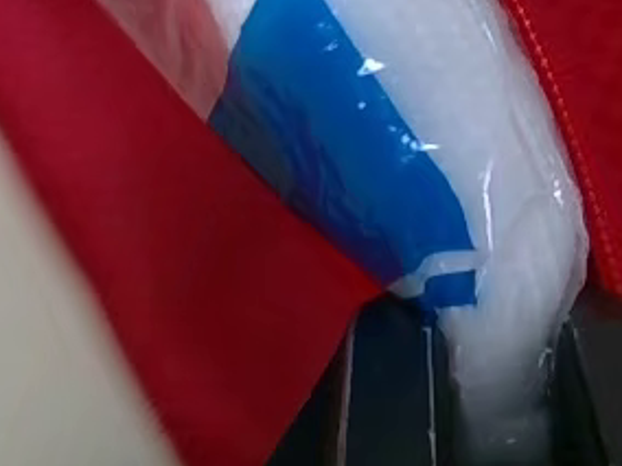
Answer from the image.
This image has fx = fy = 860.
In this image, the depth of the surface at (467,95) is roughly 0.08 metres.
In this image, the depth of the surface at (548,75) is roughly 0.09 metres.
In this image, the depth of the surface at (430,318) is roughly 0.07 metres.
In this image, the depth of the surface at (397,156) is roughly 0.07 metres.
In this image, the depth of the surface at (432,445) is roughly 0.06 metres.
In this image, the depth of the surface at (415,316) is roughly 0.07 metres.
